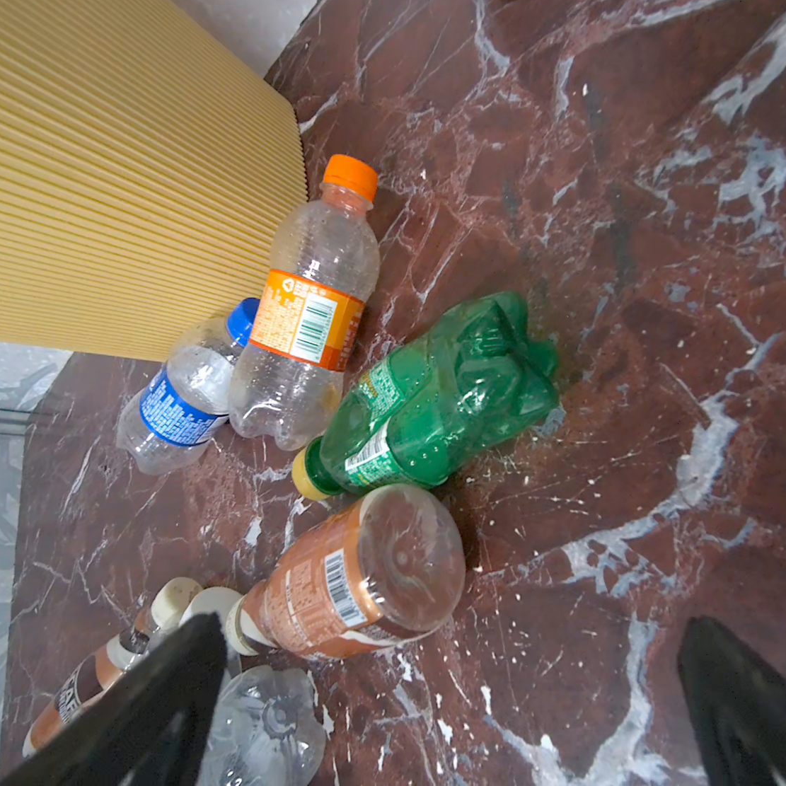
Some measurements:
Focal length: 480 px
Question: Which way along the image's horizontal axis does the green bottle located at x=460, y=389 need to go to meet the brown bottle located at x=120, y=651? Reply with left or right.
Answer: Left.

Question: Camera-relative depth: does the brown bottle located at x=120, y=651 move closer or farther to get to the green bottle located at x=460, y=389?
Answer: Closer.

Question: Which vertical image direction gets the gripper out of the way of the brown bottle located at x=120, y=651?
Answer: Up.

